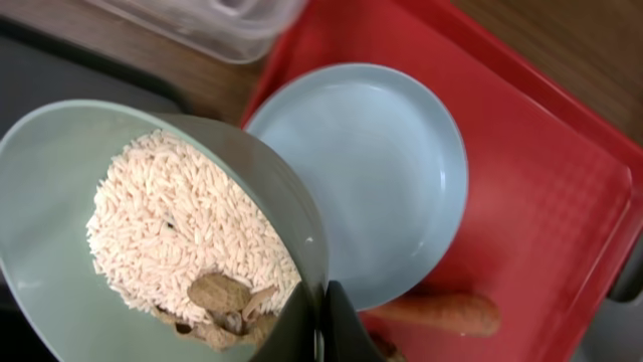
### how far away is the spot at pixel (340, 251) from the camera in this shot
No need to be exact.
10 inches.

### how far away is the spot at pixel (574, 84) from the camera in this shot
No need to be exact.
12 inches.

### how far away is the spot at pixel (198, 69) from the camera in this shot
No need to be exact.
8 inches.

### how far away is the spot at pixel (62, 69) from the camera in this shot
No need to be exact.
8 inches.

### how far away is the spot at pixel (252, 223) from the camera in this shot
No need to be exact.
5 inches.

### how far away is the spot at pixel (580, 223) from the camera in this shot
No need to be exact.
13 inches.

